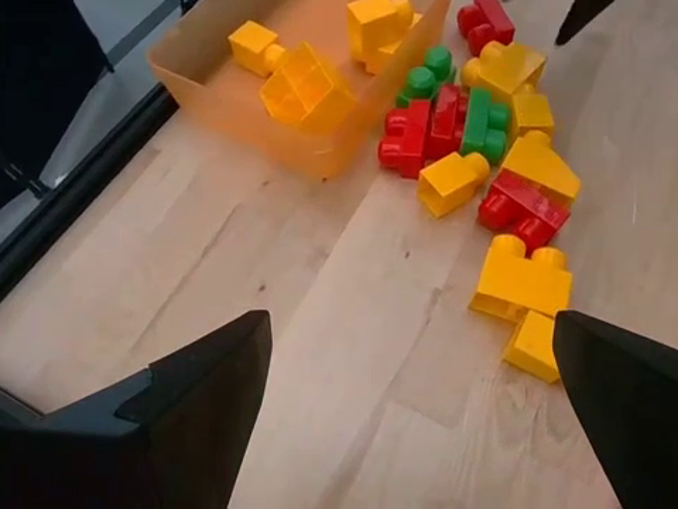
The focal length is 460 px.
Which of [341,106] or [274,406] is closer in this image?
[274,406]

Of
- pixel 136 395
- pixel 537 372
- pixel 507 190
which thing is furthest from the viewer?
pixel 507 190

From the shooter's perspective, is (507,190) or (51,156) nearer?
(507,190)

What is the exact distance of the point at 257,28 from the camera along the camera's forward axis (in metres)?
0.436

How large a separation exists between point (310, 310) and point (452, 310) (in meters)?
0.106

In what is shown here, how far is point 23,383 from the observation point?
0.336 metres

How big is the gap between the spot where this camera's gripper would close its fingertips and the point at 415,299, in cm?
23.6

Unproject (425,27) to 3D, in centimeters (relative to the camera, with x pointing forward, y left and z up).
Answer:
(40.1, -7.8, 20.1)

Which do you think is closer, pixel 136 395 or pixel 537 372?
pixel 136 395

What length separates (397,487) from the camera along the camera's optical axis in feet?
0.935

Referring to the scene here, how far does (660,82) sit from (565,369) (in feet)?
1.508

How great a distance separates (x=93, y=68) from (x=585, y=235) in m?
1.619

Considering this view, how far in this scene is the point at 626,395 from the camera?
0.077m

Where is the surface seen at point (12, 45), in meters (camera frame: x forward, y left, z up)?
(1.230, 0.835, 0.534)

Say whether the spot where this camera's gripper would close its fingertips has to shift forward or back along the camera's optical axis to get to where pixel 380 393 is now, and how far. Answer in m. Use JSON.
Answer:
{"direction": "forward", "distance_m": 0.203}

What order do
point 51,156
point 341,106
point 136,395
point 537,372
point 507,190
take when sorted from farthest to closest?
point 51,156 > point 341,106 > point 507,190 > point 537,372 > point 136,395

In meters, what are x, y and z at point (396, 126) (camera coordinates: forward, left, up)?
(0.388, -0.049, 0.109)

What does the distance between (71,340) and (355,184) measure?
0.247 m

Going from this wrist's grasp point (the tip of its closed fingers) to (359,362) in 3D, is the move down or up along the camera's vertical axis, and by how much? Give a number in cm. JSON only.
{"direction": "down", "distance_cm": 5.6}

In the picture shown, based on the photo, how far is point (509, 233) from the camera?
349 mm

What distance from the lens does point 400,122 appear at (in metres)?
0.386

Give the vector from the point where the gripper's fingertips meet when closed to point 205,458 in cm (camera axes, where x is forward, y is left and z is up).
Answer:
(-3.3, 3.9, -1.3)

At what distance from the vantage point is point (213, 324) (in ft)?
1.129

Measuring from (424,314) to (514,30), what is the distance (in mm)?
292

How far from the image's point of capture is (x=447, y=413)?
0.302 metres

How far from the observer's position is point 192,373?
0.244 ft

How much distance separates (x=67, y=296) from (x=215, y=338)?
13.03 inches
